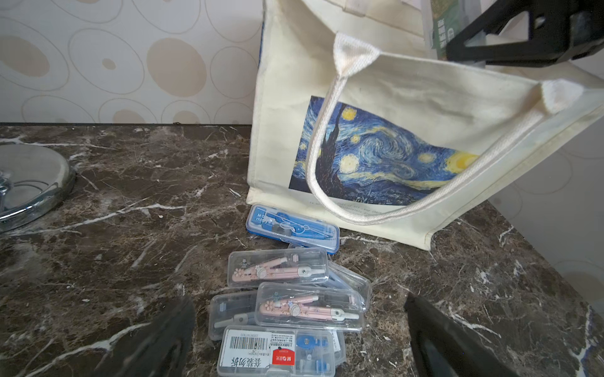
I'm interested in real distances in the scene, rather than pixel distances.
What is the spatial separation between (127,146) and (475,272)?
2.273 ft

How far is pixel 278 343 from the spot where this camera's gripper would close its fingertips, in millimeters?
181

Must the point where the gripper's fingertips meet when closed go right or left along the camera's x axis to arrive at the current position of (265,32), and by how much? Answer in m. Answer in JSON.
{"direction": "left", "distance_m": 0.030}

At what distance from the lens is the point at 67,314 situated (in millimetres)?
235

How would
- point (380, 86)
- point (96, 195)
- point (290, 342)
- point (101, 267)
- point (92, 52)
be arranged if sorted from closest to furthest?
point (380, 86) < point (290, 342) < point (101, 267) < point (96, 195) < point (92, 52)

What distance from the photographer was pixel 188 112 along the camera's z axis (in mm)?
488

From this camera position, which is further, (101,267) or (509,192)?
(509,192)

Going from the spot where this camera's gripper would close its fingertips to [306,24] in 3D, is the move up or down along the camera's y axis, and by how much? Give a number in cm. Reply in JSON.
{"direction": "up", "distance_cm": 17.7}

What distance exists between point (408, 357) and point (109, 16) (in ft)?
2.176

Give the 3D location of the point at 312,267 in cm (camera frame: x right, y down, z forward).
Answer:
(1.8, 10.5, 29.8)

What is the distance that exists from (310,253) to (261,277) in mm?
73

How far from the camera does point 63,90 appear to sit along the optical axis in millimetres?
387

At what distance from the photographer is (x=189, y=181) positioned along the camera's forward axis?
1.246ft

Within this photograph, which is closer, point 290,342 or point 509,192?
point 290,342

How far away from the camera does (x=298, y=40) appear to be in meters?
0.194

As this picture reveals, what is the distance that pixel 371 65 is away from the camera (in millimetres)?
184

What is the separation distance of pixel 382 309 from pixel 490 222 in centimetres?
38.7

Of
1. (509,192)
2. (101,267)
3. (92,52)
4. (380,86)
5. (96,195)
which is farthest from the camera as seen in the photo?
(509,192)

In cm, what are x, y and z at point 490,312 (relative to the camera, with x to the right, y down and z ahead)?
(32.1, 19.6, 35.4)

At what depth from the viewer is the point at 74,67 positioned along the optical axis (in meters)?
0.371

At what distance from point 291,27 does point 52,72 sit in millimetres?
462

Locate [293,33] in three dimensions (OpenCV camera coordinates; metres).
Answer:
(-0.005, -0.129, 0.188)

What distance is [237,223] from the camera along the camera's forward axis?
0.352m

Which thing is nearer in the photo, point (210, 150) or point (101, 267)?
point (101, 267)

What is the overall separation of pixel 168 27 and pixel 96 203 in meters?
0.304

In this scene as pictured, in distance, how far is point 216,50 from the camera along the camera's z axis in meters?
0.423

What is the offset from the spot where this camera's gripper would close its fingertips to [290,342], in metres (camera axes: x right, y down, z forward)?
(-0.011, 0.113, 0.144)
